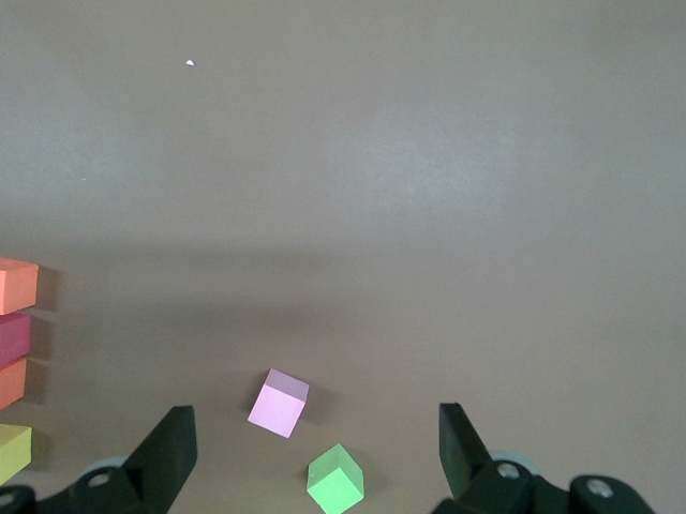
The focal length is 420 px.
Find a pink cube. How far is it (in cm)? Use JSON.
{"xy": [282, 398], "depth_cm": 56.9}
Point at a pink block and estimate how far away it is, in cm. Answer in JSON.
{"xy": [15, 326], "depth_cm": 58.9}
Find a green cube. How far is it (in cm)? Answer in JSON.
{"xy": [334, 475], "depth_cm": 58.6}
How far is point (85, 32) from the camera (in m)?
0.562
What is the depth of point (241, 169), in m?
0.583
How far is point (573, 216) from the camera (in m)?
0.584
